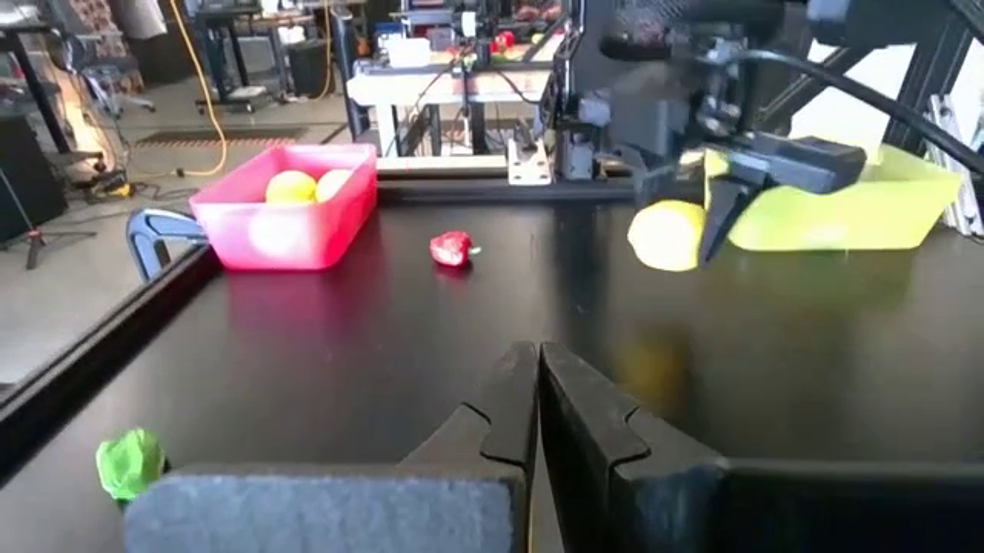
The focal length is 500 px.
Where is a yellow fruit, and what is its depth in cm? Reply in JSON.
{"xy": [668, 223], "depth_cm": 34.9}
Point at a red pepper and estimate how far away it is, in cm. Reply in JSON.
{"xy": [449, 245], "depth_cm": 44.9}
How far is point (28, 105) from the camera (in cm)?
324.7
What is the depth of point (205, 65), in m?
4.68
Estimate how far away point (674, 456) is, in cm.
5.9
